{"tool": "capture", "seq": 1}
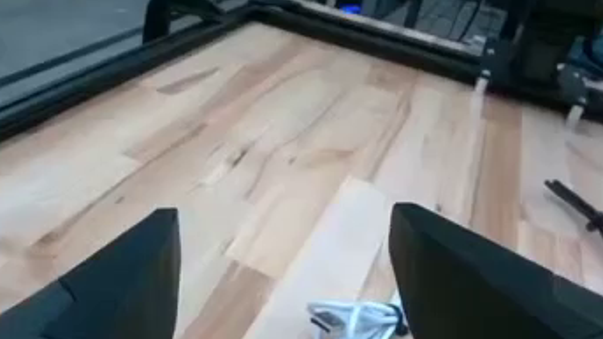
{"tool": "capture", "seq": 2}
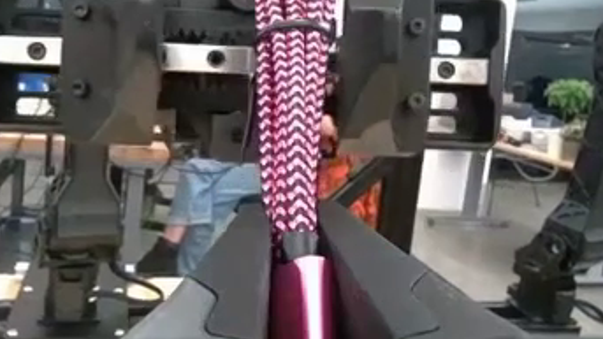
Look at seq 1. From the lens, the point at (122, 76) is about 522 millimetres away.
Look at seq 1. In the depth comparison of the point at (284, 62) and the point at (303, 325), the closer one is the point at (303, 325).
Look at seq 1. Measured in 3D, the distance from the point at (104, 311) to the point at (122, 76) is 492 millimetres.
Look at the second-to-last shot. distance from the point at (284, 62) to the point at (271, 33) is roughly 104 millimetres
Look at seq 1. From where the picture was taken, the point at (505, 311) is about 73 millimetres away.
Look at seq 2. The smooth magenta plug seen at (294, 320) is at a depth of 84 millimetres.
